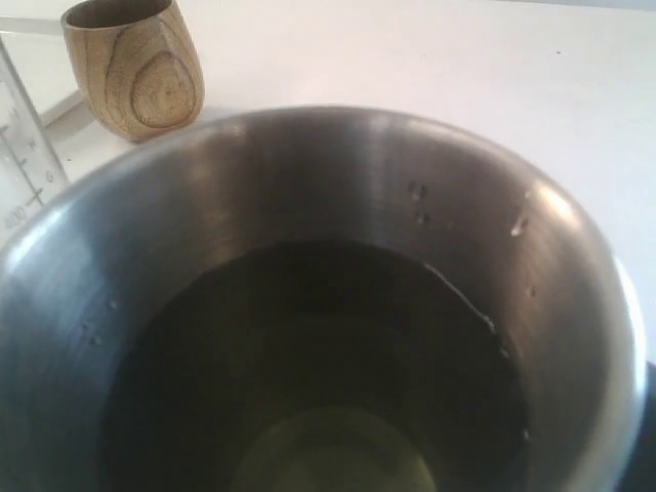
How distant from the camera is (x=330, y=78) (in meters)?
0.392

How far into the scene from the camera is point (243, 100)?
14.79 inches

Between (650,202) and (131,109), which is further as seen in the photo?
(131,109)

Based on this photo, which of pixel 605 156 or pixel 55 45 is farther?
pixel 55 45

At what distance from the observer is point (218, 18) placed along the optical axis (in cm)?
52.3

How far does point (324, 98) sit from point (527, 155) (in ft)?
0.488

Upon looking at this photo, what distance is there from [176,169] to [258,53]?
377 millimetres

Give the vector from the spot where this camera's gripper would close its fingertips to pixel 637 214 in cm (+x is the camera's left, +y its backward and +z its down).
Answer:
(-14.7, -12.4, -3.8)

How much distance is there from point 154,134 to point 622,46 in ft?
1.154

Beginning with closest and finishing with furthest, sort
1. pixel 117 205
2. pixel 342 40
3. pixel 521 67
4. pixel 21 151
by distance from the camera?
pixel 117 205
pixel 21 151
pixel 521 67
pixel 342 40

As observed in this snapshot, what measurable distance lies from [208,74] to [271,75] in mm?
54

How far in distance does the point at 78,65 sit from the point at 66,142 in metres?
0.070

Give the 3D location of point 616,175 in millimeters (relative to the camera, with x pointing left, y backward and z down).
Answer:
(-152, -268, -25)

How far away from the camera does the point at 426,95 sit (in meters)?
0.356

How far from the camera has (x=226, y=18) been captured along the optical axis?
521 mm

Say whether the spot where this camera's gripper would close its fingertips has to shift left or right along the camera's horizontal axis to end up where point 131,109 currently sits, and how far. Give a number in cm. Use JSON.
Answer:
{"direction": "left", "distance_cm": 11.9}

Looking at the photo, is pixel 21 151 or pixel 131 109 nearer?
pixel 21 151

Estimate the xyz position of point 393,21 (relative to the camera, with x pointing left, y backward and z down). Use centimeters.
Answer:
(-6.2, -47.8, -19.1)

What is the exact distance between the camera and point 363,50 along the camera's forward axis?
0.430 m

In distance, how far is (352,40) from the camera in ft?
1.470

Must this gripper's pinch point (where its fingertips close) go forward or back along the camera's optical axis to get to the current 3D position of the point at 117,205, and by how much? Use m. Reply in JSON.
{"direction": "back", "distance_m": 0.029}

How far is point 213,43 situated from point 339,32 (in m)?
0.117

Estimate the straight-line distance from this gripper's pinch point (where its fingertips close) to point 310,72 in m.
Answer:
0.324

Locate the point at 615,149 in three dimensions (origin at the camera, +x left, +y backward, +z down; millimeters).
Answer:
(-163, -287, -42)

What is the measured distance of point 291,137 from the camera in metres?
0.096

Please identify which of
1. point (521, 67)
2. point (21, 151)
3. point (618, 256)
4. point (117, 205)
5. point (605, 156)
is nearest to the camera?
point (117, 205)

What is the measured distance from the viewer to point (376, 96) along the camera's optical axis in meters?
0.362
